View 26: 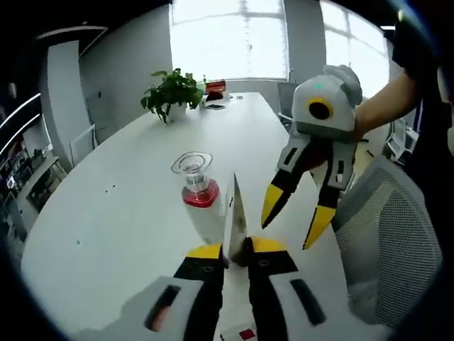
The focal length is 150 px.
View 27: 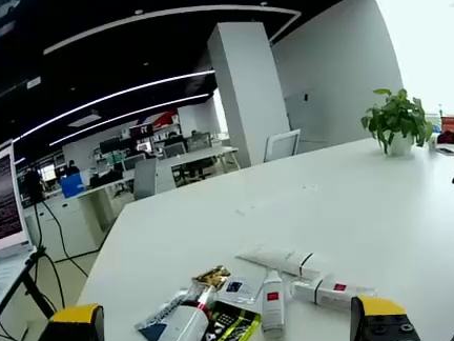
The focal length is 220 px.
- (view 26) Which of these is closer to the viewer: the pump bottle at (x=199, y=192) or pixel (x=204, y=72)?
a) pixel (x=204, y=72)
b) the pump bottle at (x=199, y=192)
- b)
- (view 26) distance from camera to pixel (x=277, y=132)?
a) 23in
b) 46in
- a)
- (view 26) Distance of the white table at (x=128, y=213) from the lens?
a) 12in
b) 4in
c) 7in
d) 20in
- a)
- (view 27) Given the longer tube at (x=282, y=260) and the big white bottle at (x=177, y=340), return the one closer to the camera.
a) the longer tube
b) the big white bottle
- b)
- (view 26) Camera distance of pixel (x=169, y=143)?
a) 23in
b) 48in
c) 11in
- a)
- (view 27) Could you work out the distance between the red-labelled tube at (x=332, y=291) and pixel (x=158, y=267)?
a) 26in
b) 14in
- b)
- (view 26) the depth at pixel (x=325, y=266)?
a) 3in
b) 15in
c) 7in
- c)
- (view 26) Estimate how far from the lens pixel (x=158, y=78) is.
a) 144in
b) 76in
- b)
